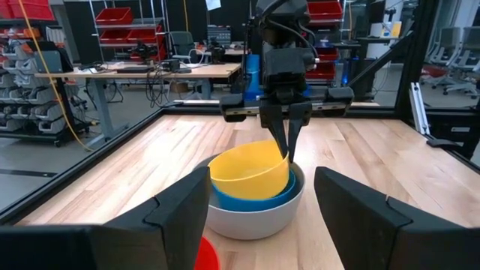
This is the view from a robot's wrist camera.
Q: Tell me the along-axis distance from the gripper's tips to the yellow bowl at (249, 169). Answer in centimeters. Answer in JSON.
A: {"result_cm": 25}
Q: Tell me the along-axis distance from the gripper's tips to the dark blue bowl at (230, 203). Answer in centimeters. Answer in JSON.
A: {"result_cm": 16}
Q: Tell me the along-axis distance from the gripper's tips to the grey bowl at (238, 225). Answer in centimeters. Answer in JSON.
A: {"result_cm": 14}
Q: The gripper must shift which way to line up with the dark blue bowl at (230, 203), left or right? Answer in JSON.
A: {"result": "left"}
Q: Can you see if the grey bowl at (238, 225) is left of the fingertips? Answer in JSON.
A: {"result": true}
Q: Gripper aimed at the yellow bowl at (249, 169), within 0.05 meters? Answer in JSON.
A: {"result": false}
